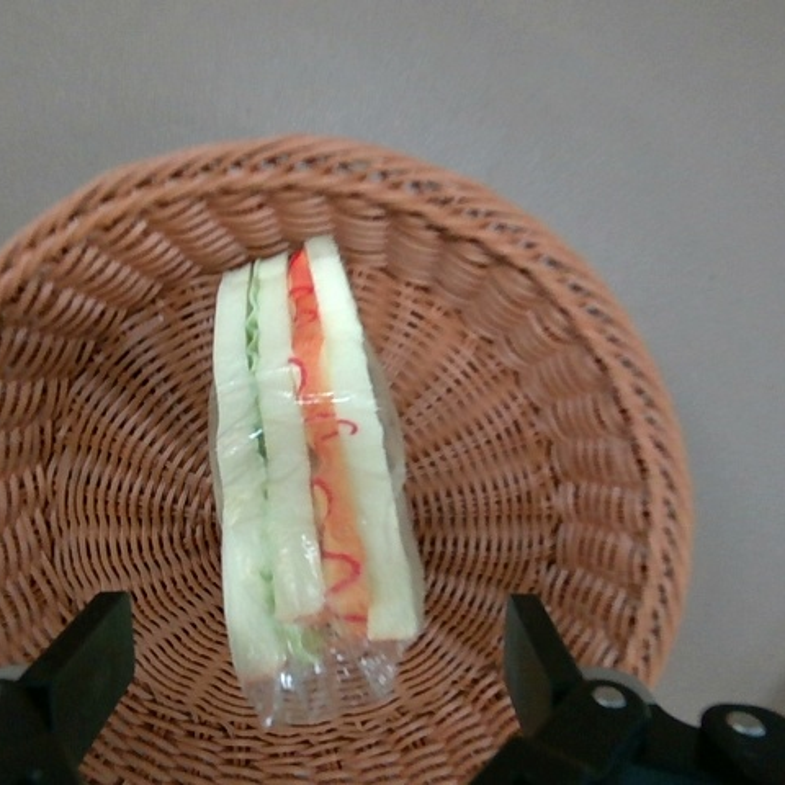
tool tip to the basket @ (51, 470), in tool frame
(Unit: millimeters) Answer: 124 left, 5 up, 110 forward
